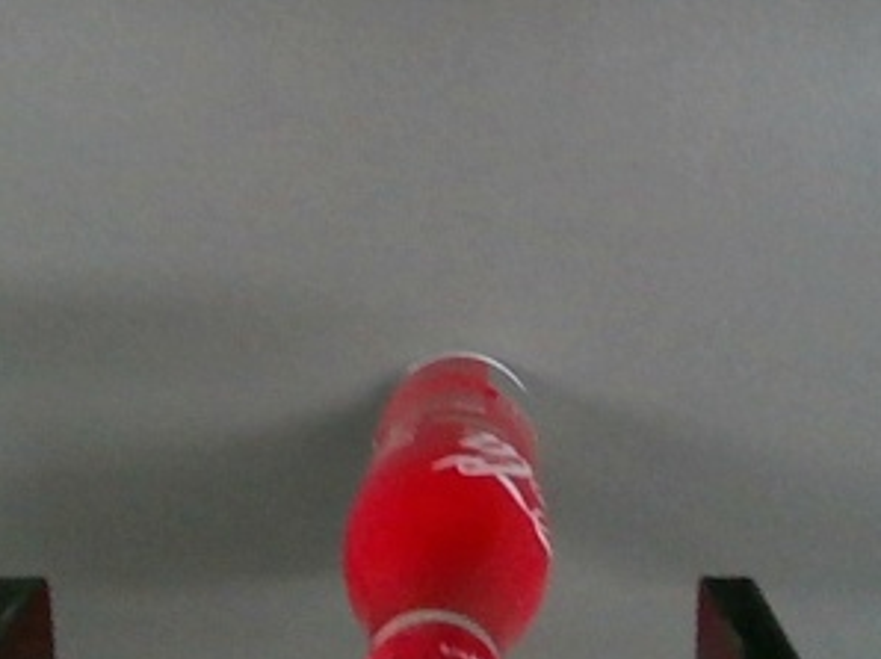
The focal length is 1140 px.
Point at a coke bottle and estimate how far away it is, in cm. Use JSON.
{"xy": [450, 536], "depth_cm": 25.4}
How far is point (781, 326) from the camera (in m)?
0.385
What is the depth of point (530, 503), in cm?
27.7
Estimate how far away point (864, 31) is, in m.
0.373
